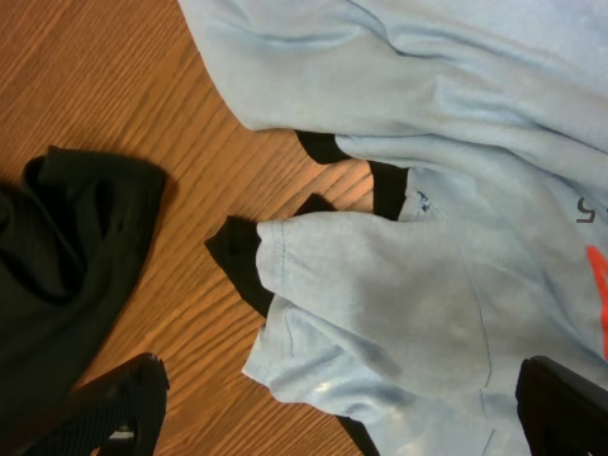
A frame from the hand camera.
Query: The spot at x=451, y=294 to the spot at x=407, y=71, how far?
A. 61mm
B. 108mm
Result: B.
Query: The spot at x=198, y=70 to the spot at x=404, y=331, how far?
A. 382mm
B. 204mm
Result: B.
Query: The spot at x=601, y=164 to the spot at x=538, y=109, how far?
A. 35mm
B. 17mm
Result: A.
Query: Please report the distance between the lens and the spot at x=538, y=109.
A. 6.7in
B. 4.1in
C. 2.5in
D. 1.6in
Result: A.
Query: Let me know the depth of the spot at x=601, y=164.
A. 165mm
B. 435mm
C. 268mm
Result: A.
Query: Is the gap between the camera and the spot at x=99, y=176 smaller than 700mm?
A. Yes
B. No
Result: A.
